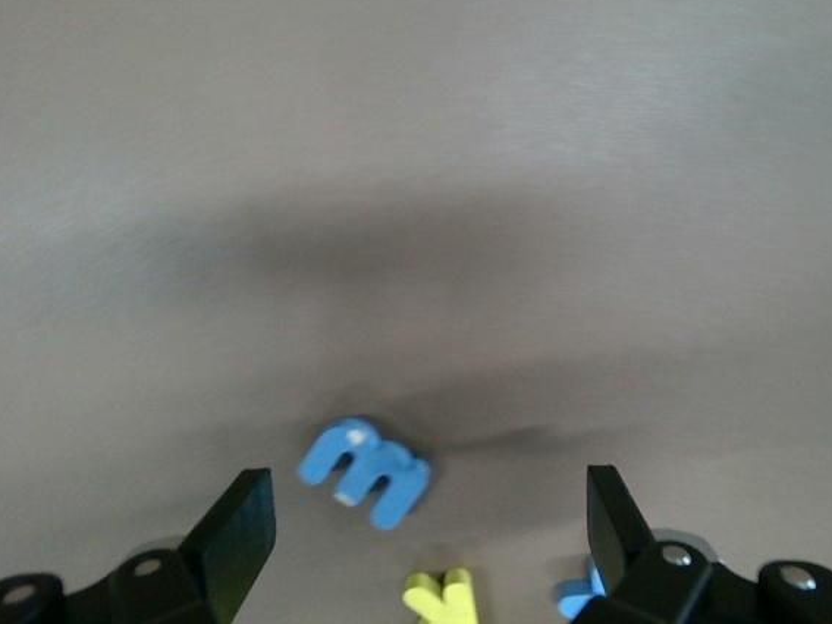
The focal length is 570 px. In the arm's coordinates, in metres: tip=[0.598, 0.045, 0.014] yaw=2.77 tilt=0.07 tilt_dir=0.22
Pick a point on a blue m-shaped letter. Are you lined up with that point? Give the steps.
Blue m-shaped letter: pixel (363, 470)
Spot straight below the gripper: (436, 448)
Gap right in the image: about -0.022 m
Gap up in the image: about -0.003 m
Image right, in the arm's axes = (cos(yaw), sin(yaw)) = (cos(2.77), sin(2.77)) = (-0.932, 0.363)
Image up, in the arm's axes = (-sin(yaw), cos(yaw)) = (-0.363, -0.932)
Move = gap right * image right + gap up * image up = -0.022 * (-0.932, 0.363) + (-0.003) * (-0.363, -0.932) = (0.022, -0.005) m
Target = tip + move = (0.598, 0.045) + (0.022, -0.005) = (0.620, 0.040) m
Distance to move = sqrt(0.022^2 + (-0.005)^2) = 0.023 m
Lined up (within 0.02 m)? 0.023 >= 0.02, so no
